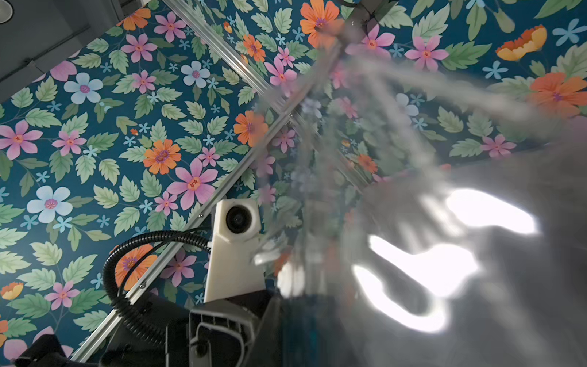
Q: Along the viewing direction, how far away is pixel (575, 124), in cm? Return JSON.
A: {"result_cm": 38.4}
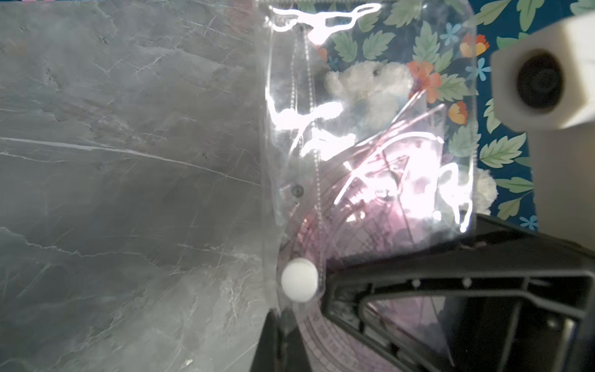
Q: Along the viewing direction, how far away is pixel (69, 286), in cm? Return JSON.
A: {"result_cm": 22.1}
